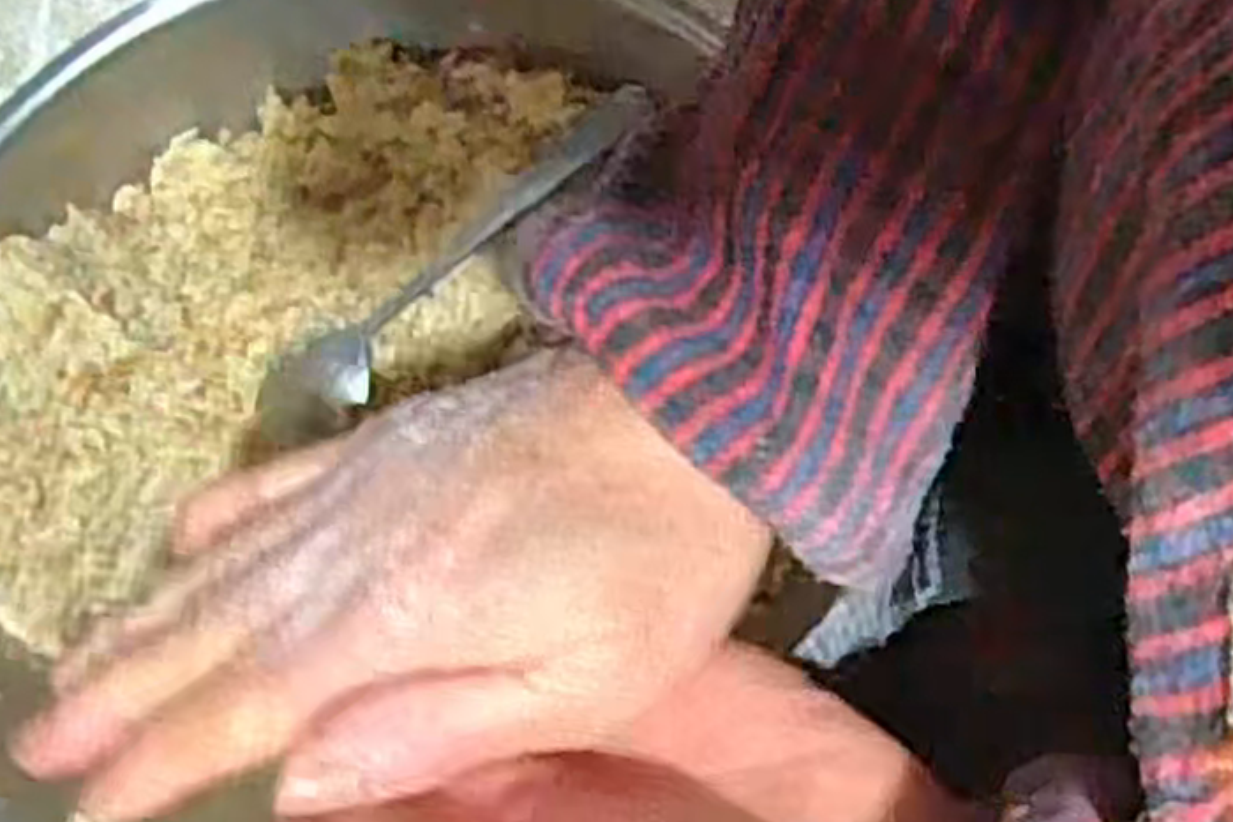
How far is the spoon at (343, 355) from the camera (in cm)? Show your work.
Opposite edges: (242, 441), (647, 115)
True size parallel to the image plane ≈ 15.8 cm
Size in pixels = √((647 - 242)² + (441 - 115)²) = 520 px
Focal length ≈ 1370 px
Distance = focal length × true size / size in pixels = 1370 × 15.8 / 520 = 41.6 cm
